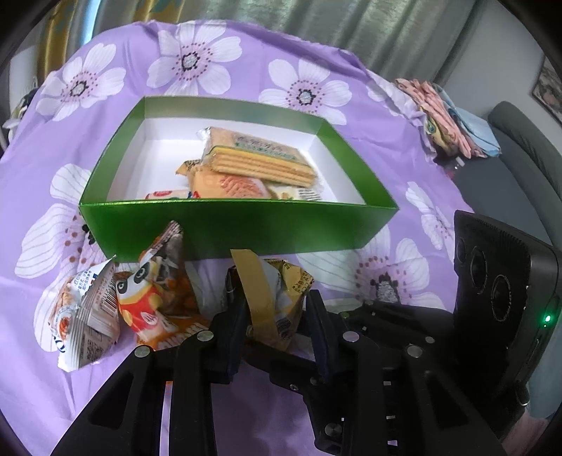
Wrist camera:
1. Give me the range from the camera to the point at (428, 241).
Estimated at 12.6 inches.
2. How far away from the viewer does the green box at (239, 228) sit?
About 5.9 inches.
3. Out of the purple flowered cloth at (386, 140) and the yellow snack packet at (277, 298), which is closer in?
the yellow snack packet
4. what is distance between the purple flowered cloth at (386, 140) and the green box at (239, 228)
~21.3 inches
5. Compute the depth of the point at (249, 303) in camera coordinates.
4.2 inches.
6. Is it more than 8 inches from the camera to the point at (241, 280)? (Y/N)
N
